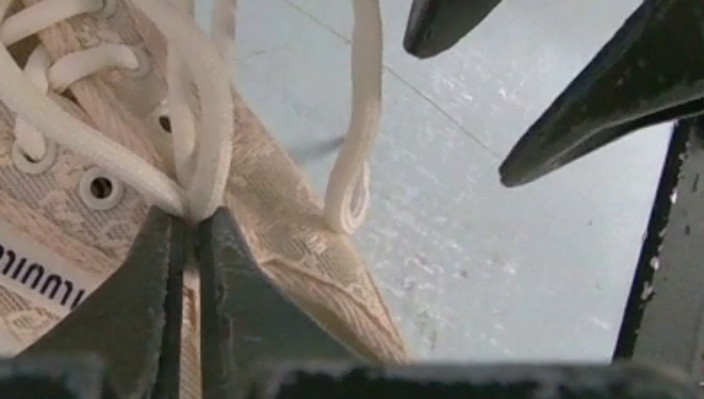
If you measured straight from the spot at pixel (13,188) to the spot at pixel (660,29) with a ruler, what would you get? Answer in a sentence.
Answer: That's roughly 11.7 cm.
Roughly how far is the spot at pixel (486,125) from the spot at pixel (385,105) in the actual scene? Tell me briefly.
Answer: About 5.1 cm.
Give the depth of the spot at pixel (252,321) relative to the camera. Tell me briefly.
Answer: 8.8 cm or so.
